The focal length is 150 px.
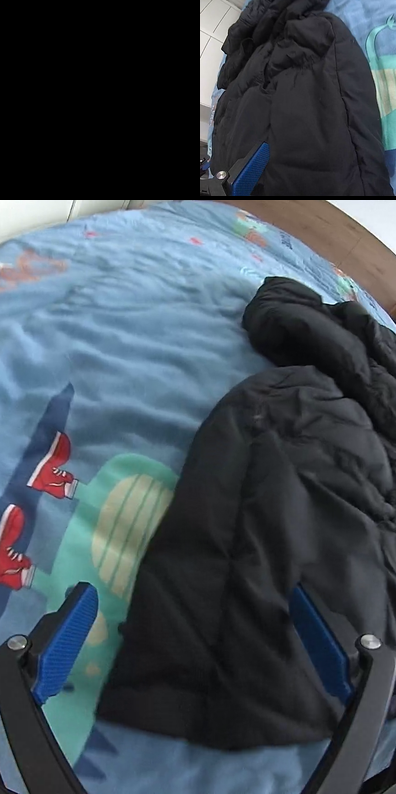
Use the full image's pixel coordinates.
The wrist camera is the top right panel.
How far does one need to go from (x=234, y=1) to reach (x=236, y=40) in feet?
6.34

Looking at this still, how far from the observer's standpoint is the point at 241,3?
5.826 ft

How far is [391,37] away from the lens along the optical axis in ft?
0.48

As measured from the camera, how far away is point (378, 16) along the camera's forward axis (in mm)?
168

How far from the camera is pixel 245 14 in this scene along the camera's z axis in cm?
37.9

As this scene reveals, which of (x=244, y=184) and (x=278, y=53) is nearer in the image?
(x=244, y=184)

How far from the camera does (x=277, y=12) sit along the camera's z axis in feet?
0.96

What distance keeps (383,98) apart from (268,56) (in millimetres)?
220

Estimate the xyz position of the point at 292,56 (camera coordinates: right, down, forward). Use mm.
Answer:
(-10, -62, 228)

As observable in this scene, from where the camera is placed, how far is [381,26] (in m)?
0.16

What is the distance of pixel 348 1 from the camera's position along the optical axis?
228mm

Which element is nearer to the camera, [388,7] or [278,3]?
[388,7]

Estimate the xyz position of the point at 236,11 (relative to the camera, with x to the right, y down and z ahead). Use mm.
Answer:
(-927, -1161, 1771)

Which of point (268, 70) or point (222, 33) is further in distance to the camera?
point (222, 33)

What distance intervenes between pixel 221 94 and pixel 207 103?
2.037 feet

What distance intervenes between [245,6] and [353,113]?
1.63 m

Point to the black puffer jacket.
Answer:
[306,102]

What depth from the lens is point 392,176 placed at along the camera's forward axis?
11.9cm
